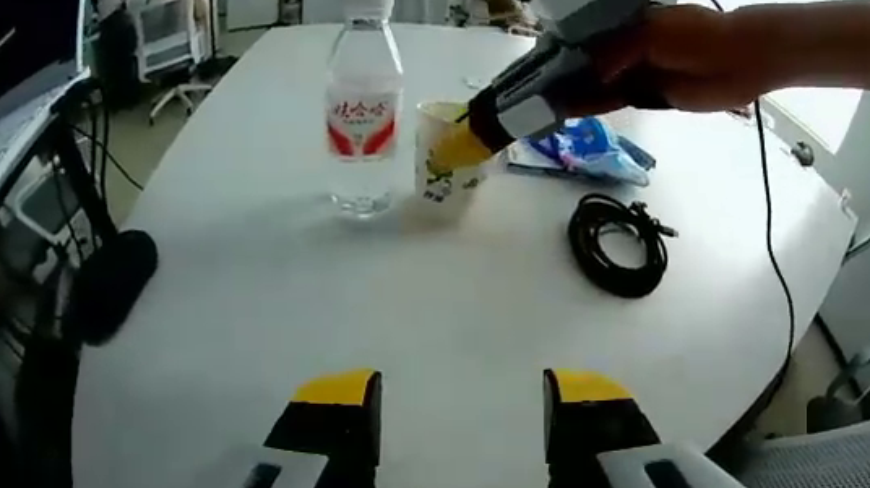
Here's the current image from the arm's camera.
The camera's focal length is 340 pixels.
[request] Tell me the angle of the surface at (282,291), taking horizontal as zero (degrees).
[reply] 0°
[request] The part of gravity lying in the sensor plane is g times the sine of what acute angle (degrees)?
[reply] 44°
